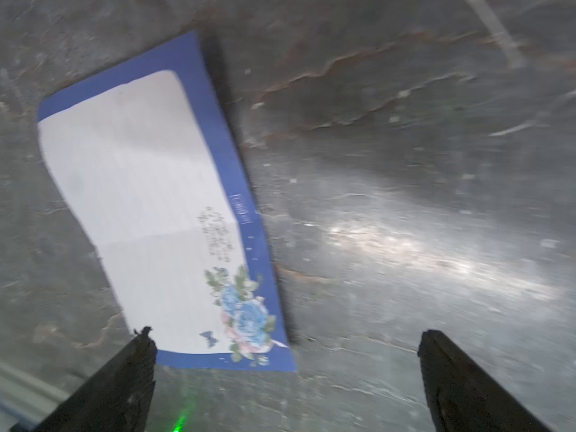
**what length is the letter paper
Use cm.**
~17.3 centimeters.

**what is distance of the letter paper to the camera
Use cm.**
~17.3 centimeters.

